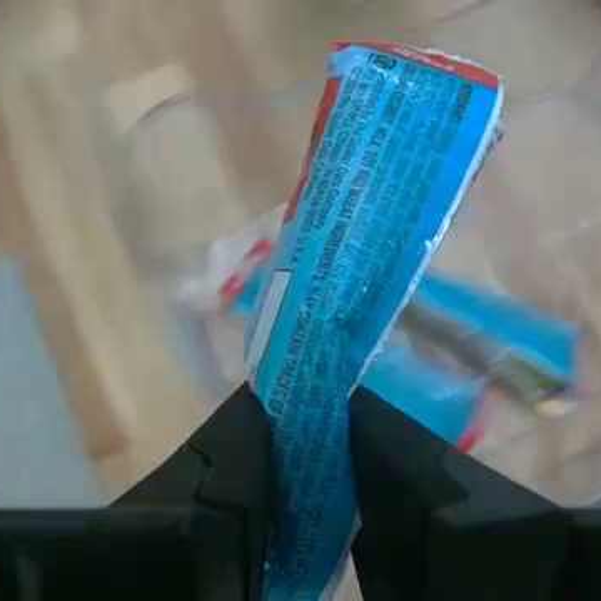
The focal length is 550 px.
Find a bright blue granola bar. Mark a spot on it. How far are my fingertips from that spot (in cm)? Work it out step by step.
Where the fingertips would meet: pixel (300, 396), depth ~ 10.9 cm
Bright blue granola bar: pixel (379, 217), depth ~ 8.2 cm
Forward = object depth - fingertip depth = 8.2 - 10.9 = -2.7 cm
Right of the fingertips ~ 0.9 cm
Down from the fingertips ~ -3.1 cm
Distance = sqrt(forward**2 + right**2 + down**2) = sqrt((-2.7)**2 + 0.9**2 + (-3.1)**2) = 4.2 cm
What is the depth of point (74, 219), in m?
0.270
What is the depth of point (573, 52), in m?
0.275
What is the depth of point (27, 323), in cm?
26.0
